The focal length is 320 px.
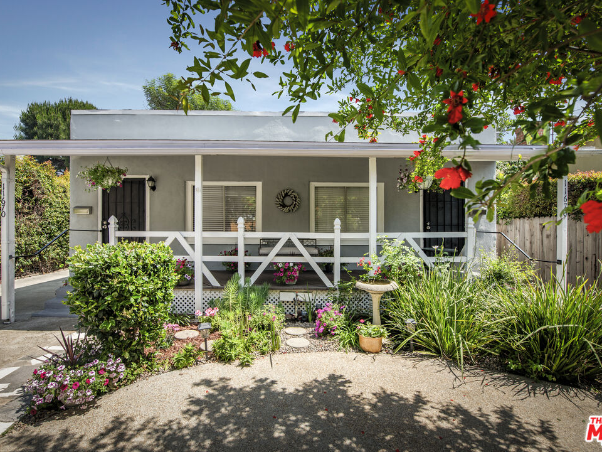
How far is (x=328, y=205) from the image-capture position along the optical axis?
24.7ft

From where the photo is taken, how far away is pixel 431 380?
3402mm

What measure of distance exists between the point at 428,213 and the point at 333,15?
6.12 m

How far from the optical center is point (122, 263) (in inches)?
122

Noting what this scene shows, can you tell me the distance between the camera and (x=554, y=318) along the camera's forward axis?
3.52 m

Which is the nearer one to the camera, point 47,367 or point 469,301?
point 47,367

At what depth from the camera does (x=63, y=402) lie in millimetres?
2690

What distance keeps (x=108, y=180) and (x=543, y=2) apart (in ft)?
22.3

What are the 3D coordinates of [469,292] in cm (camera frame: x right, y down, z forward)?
(222, 88, 428)

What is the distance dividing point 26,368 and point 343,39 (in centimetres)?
470

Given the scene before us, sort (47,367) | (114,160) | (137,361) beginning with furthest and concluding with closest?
(114,160) > (137,361) > (47,367)

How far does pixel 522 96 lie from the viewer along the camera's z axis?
288cm

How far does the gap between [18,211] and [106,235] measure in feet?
12.7

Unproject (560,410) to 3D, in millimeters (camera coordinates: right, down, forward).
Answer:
(2297, 1631, 2913)

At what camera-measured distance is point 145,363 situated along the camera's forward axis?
3.38 meters

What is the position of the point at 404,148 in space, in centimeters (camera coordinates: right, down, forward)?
(166, -125, 520)

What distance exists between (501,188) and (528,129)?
231mm

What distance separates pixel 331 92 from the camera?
3.25 metres

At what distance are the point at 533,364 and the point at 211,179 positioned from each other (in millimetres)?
6549

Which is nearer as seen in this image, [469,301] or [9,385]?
[9,385]

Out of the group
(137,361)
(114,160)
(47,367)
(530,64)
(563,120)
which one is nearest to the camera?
(563,120)

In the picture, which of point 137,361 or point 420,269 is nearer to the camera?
point 137,361

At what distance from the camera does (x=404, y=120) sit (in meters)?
3.39
